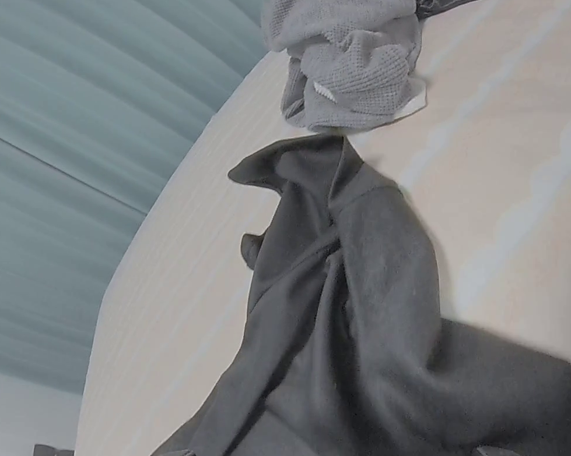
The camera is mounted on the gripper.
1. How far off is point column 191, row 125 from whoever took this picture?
It's 136.1cm away.
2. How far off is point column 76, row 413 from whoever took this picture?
It's 178.2cm away.
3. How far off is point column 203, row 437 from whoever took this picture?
It's 18.0cm away.
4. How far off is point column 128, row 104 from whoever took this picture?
It's 124.5cm away.
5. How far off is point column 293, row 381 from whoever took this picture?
It's 15.0cm away.
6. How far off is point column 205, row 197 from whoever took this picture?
It's 52.5cm away.
